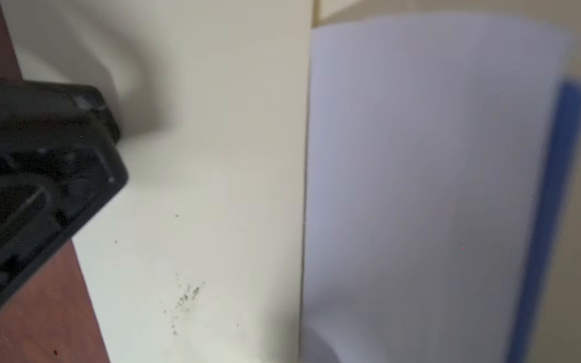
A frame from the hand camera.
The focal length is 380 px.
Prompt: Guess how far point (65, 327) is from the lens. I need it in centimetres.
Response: Approximately 16 cm

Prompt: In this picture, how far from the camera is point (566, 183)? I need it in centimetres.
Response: Approximately 6 cm

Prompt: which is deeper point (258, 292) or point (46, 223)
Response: Point (258, 292)

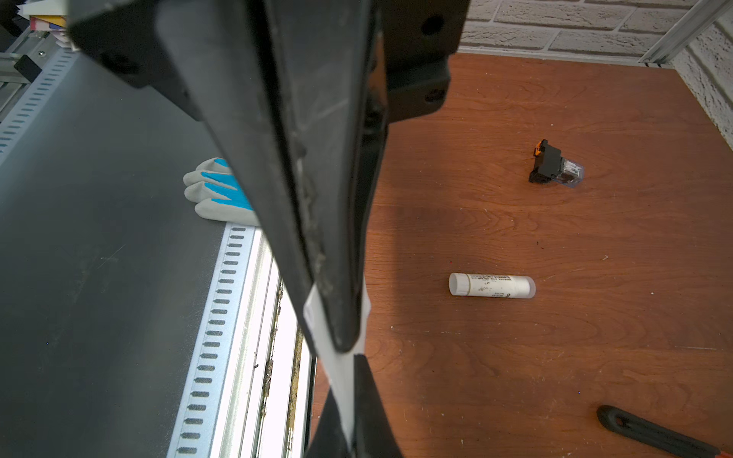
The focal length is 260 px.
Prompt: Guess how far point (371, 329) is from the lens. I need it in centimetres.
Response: Approximately 31 cm

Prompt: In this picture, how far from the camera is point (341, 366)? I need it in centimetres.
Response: Approximately 7 cm

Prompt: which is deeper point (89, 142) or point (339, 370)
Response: Point (89, 142)

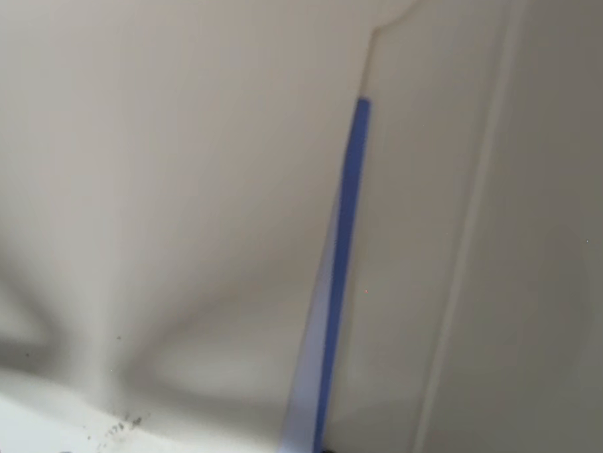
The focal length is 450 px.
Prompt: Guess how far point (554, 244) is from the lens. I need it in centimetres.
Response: Approximately 8 cm

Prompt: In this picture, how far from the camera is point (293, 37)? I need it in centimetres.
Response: Approximately 7 cm

